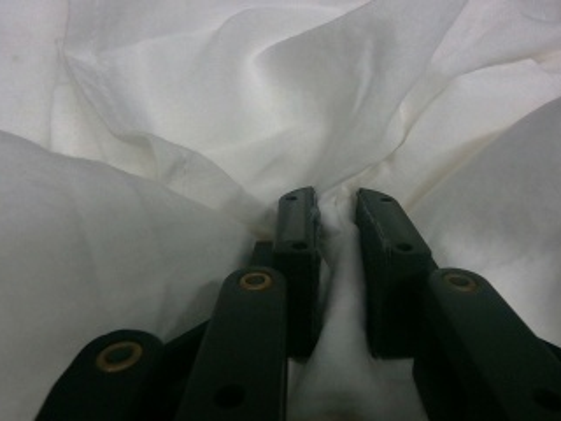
> Tell me which of point column 377, row 51 and point column 556, row 234 is more distant from the lens.
Point column 377, row 51, I'd say.
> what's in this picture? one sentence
A dark two-jaw gripper reaches into rumpled white fabric, with a fold of it between the jaws.
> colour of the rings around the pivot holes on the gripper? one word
Brass
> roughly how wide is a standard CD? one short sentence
A standard CD is 12 cm across.
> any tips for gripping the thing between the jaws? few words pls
Pinch a fold, lift slowly
